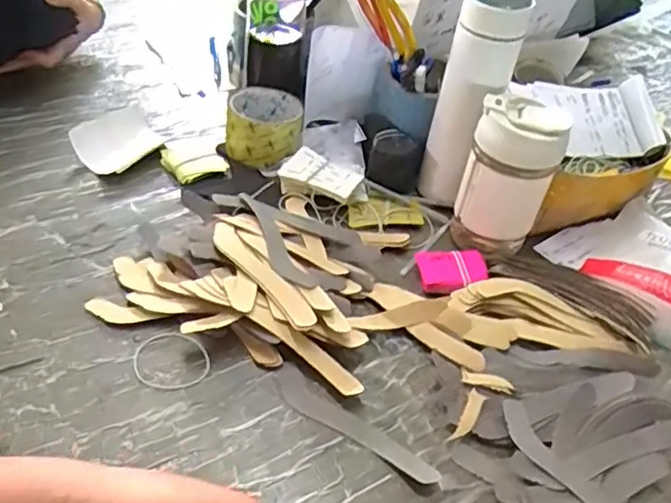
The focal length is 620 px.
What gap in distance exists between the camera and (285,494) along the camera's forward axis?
0.438 metres

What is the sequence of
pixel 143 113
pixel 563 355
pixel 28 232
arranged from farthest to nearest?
pixel 143 113
pixel 28 232
pixel 563 355

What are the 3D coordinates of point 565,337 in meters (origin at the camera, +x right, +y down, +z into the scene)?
(0.203, 0.076, 0.554)

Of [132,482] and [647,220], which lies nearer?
[132,482]

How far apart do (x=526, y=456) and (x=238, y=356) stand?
9.36 inches

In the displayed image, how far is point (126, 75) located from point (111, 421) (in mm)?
546

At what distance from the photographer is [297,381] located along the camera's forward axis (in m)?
0.509

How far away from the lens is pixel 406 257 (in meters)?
0.629

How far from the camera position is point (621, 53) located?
3.416 ft

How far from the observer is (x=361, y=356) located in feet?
1.775

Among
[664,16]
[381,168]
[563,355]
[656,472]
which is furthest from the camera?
[664,16]

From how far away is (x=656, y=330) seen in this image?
58.3cm

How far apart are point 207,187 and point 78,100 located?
0.256 m

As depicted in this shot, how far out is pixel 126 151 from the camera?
73.5cm

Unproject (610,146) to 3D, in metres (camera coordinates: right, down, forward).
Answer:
(0.307, -0.118, 0.706)

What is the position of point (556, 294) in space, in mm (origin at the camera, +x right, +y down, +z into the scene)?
(205, 40, 585)

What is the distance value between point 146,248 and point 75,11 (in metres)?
0.395

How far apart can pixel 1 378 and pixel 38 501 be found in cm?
22.1

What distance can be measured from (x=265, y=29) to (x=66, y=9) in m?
0.266

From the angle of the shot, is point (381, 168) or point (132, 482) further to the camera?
point (381, 168)

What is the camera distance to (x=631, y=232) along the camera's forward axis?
0.655m

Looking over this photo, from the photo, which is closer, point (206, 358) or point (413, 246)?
point (206, 358)

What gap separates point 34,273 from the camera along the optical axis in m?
0.562
